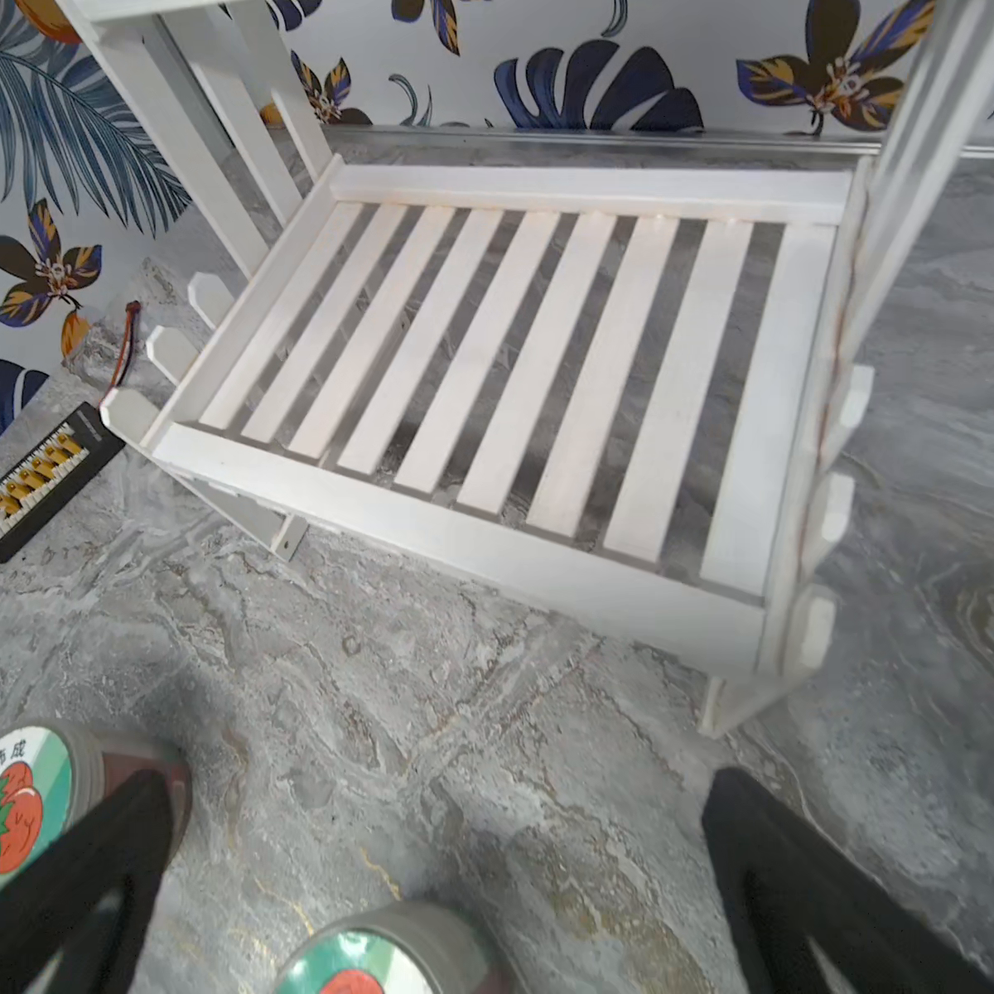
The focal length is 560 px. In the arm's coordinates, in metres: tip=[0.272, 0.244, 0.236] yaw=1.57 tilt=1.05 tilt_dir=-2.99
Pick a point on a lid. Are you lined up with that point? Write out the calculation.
Lid: at (8, 809)
Spot straight below the gripper: (564, 843)
Error right in the picture ≈ -0.267 m
Error up in the picture ≈ 0.011 m
Picture right, in the arm's axes = (cos(yaw), sin(yaw)) = (cos(1.57), sin(1.57)) = (0.001, 1.000)
Picture up, in the arm's axes = (-sin(yaw), cos(yaw)) = (-1.000, 0.001)
Move = error right × picture right + error up × picture up = -0.267 × (0.001, 1.000) + 0.011 × (-1.000, 0.001) = (-0.011, -0.267) m
Goal = tip + move = (0.272, 0.244) + (-0.011, -0.267) = (0.261, -0.023) m
Distance to move = √((-0.011)² + (-0.267)²) = 0.267 m
Lined up (within 0.02 m)? 0.267 ≥ 0.02, so no
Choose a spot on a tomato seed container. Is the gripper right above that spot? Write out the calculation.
Tomato seed container: at (47, 771)
Spot straight below the gripper: (564, 843)
Error right in the picture ≈ -0.248 m
Error up in the picture ≈ 0.027 m
Picture right, in the arm's axes = (cos(yaw), sin(yaw)) = (cos(1.57), sin(1.57)) = (0.001, 1.000)
Picture up, in the arm's axes = (-sin(yaw), cos(yaw)) = (-1.000, 0.001)
Move = error right × picture right + error up × picture up = -0.248 × (0.001, 1.000) + 0.027 × (-1.000, 0.001) = (-0.027, -0.248) m
Goal = tip + move = (0.272, 0.244) + (-0.027, -0.248) = (0.245, -0.004) m
Distance to move = √((-0.027)² + (-0.248)²) = 0.249 m
Lined up (within 0.02 m)? 0.249 ≥ 0.02, so no
